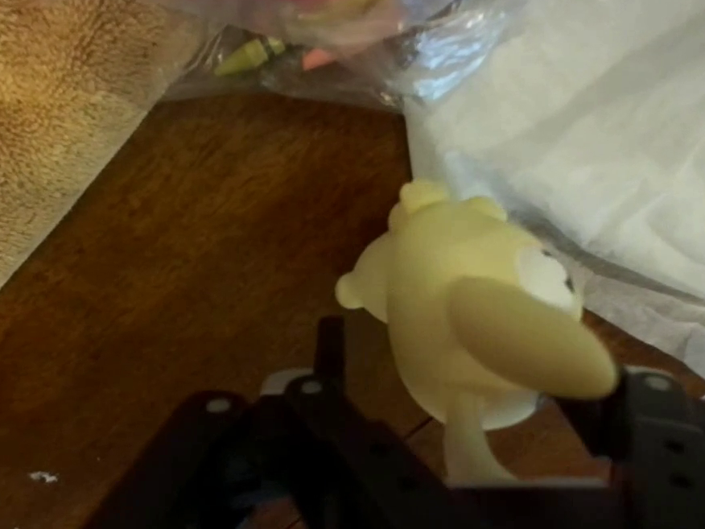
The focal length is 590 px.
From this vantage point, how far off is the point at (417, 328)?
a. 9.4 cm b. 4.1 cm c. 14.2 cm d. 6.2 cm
c. 14.2 cm
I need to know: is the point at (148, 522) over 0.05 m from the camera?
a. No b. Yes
b. Yes
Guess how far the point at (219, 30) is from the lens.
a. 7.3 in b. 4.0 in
a. 7.3 in
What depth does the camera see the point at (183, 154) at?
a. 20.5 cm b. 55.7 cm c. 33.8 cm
a. 20.5 cm
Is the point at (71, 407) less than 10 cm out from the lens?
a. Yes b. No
b. No
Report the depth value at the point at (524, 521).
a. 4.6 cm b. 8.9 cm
b. 8.9 cm
